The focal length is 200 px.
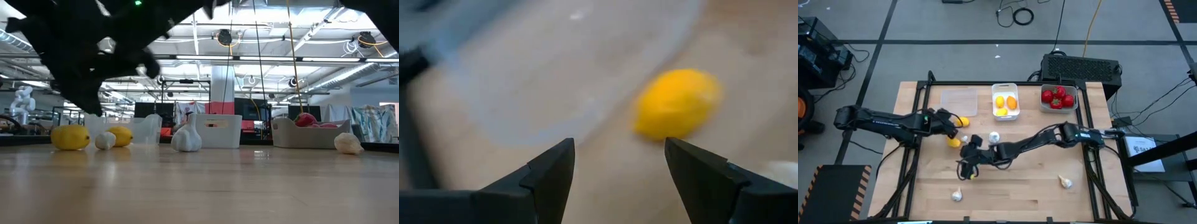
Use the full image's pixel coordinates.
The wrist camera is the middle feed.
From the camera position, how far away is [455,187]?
194 mm

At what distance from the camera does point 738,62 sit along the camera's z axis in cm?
18.5

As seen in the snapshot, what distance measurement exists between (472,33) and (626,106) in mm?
229

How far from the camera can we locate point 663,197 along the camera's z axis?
16.0 cm

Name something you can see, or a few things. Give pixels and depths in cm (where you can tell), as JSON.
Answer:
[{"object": "yellow lemon", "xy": [677, 102], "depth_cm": 14.4}, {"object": "clear tray", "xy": [574, 62]}]

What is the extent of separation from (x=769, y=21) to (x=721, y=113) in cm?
10.8

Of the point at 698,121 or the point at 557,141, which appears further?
the point at 557,141

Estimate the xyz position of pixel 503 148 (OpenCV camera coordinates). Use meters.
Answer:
(-0.096, 0.035, 0.200)

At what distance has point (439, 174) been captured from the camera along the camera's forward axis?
7.98 inches

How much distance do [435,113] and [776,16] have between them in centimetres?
37.2

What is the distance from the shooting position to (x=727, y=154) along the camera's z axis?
0.531ft

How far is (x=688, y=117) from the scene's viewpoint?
0.146m

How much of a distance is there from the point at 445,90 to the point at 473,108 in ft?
0.174

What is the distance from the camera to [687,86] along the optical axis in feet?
0.475

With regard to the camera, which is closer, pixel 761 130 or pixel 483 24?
pixel 761 130

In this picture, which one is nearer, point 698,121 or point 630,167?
point 698,121

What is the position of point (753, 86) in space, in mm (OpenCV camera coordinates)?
(135, -24, 176)

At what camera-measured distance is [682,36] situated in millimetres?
205
